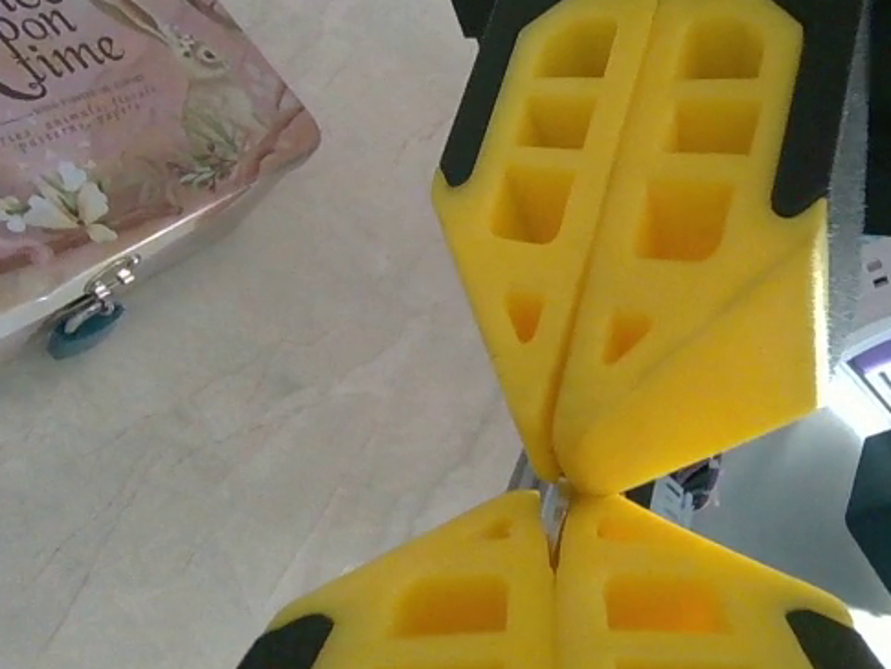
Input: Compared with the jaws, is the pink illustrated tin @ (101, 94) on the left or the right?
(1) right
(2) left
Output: 2
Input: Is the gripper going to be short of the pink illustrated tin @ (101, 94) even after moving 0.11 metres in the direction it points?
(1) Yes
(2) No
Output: 1
